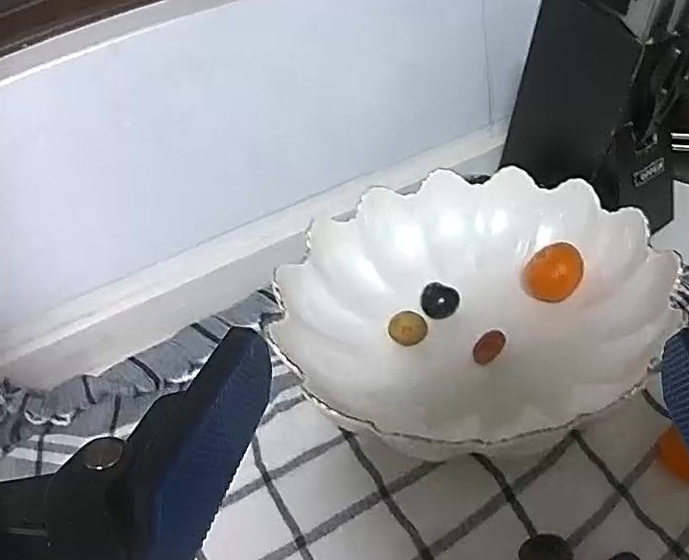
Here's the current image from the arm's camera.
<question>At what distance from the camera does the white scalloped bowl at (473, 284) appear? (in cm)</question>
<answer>47.8 centimeters</answer>
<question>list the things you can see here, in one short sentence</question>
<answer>there's a white scalloped bowl, some small orange, dark, yellowish and reddish-brown fruit-like items, a checkered cloth, a black object at the back and the gripper's fingers.</answer>
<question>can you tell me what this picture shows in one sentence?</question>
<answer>a gripper is reaching toward a white scalloped bowl with a few small round fruit-like items in it, sitting on a checkered cloth.</answer>
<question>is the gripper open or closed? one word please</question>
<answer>open</answer>
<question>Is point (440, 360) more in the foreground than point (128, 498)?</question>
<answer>no</answer>
